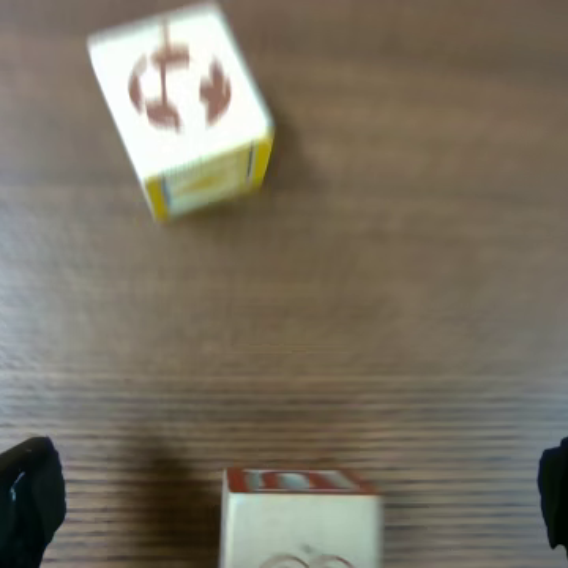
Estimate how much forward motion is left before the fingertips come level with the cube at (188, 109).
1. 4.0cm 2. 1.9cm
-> 1.
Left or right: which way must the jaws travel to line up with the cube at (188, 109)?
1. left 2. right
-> 1.
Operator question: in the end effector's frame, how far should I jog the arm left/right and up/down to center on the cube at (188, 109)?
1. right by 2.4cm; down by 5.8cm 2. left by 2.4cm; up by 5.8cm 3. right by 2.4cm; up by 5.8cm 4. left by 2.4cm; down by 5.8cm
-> 2.
